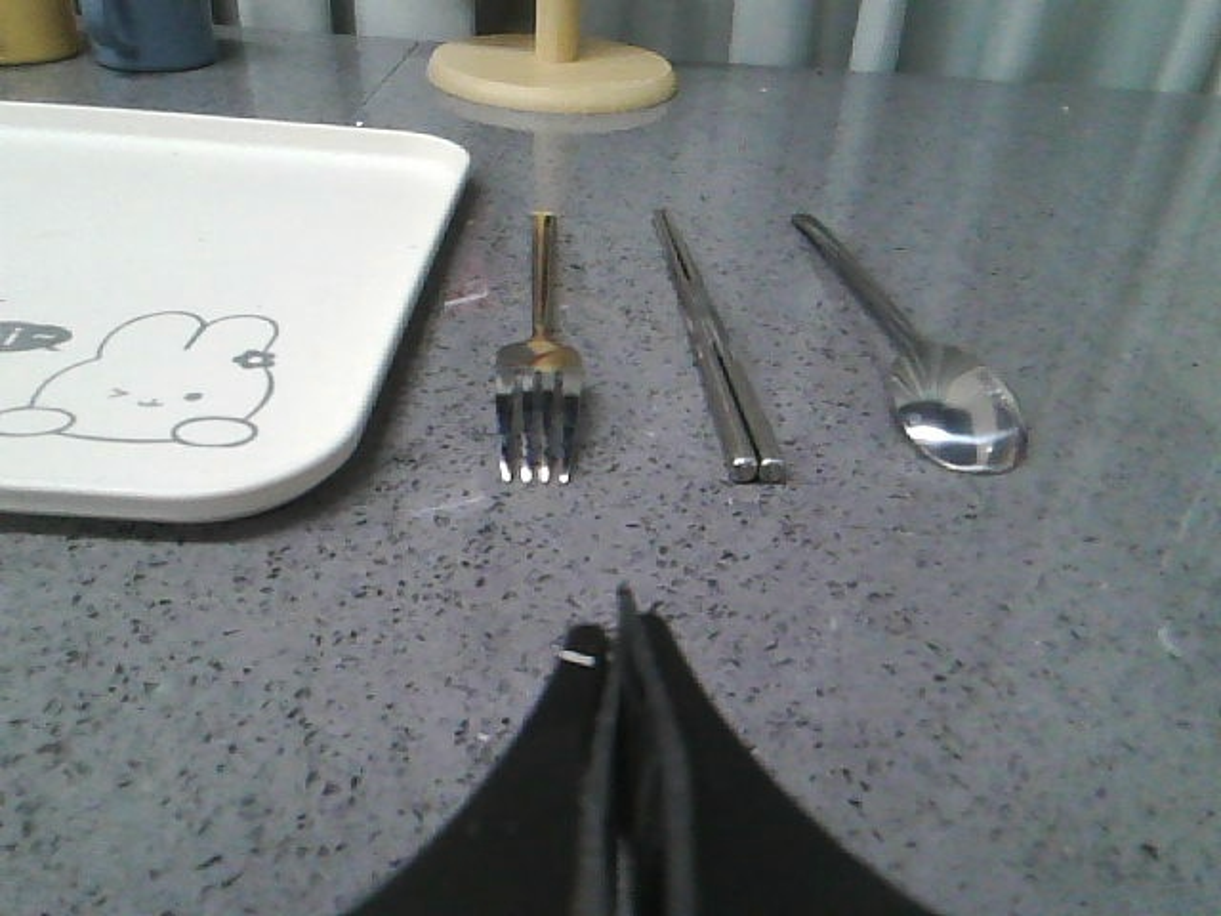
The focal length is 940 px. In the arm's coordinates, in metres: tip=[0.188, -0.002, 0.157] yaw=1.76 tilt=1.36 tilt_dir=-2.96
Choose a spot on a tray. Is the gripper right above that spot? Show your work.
Tray: pixel (193, 308)
Spot straight below the gripper: below the image
Error right in the image: about -0.134 m
Error up in the image: about 0.191 m
Image right, in the arm's axes = (cos(yaw), sin(yaw)) = (cos(1.76), sin(1.76)) = (-0.188, 0.982)
Image up, in the arm's axes = (-sin(yaw), cos(yaw)) = (-0.982, -0.188)
Move = error right * image right + error up * image up = -0.134 * (-0.188, 0.982) + 0.191 * (-0.982, -0.188) = (-0.162, -0.167) m
New position = tip + move = (0.188, -0.002) + (-0.162, -0.167) = (0.026, -0.169) m
Distance to move = sqrt((-0.162)^2 + (-0.167)^2) = 0.233 m
Lined up (within 0.02 m)? 0.233 >= 0.02, so no
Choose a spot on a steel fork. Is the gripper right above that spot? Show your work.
Steel fork: pixel (537, 365)
Spot straight below the gripper: below the image
Error right in the image: about -0.022 m
Error up in the image: about 0.145 m
Image right, in the arm's axes = (cos(yaw), sin(yaw)) = (cos(1.76), sin(1.76)) = (-0.188, 0.982)
Image up, in the arm's axes = (-sin(yaw), cos(yaw)) = (-0.982, -0.188)
Move = error right * image right + error up * image up = -0.022 * (-0.188, 0.982) + 0.145 * (-0.982, -0.188) = (-0.138, -0.049) m
New position = tip + move = (0.188, -0.002) + (-0.138, -0.049) = (0.050, -0.051) m
Distance to move = sqrt((-0.138)^2 + (-0.049)^2) = 0.146 m
Lined up (within 0.02 m)? 0.146 >= 0.02, so no
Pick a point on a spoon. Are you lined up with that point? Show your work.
Spoon: pixel (916, 352)
Spot straight below the gripper: below the image
Error right in the image: about 0.092 m
Error up in the image: about 0.180 m
Image right, in the arm's axes = (cos(yaw), sin(yaw)) = (cos(1.76), sin(1.76)) = (-0.188, 0.982)
Image up, in the arm's axes = (-sin(yaw), cos(yaw)) = (-0.982, -0.188)
Move = error right * image right + error up * image up = 0.092 * (-0.188, 0.982) + 0.180 * (-0.982, -0.188) = (-0.194, 0.057) m
New position = tip + move = (0.188, -0.002) + (-0.194, 0.057) = (-0.006, 0.055) m
Distance to move = sqrt((-0.194)^2 + 0.057^2) = 0.202 m
Lined up (within 0.02 m)? 0.202 >= 0.02, so no
